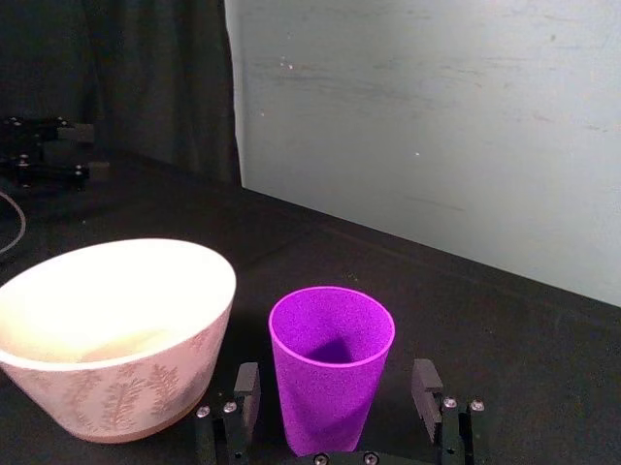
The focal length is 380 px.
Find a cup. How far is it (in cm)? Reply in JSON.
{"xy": [333, 333], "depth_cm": 23.0}
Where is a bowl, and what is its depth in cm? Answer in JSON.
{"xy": [113, 326], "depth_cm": 27.6}
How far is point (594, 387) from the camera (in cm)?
27.2
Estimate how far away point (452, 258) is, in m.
0.443
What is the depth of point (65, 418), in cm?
18.7
